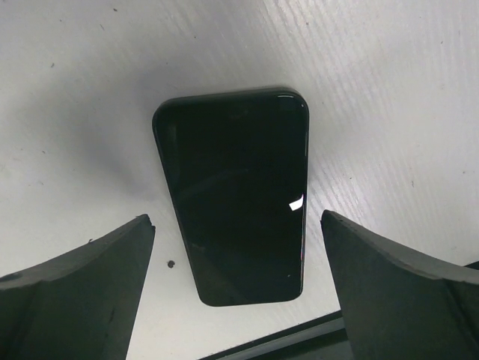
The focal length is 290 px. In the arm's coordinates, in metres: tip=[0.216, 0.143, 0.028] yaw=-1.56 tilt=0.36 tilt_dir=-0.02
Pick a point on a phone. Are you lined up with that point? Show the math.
Phone: at (233, 149)
Spot straight below the gripper: (237, 208)
Offset right in the picture: about -0.001 m
Offset up in the picture: about 0.035 m
Picture right, in the arm's axes = (cos(yaw), sin(yaw)) = (cos(-1.56), sin(-1.56)) = (0.011, -1.000)
Picture up, in the arm's axes = (-sin(yaw), cos(yaw)) = (1.000, 0.011)
Move = offset right * picture right + offset up * picture up = -0.001 * (0.011, -1.000) + 0.035 * (1.000, 0.011) = (0.035, 0.001) m
Target = tip + move = (0.216, 0.143) + (0.035, 0.001) = (0.251, 0.144) m
Length of the move = sqrt(0.035^2 + 0.001^2) = 0.035 m
Lined up (within 0.02 m)? 0.035 >= 0.02, so no
